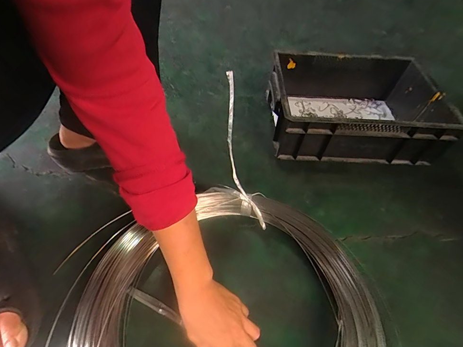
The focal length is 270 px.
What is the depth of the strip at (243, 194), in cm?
44.6
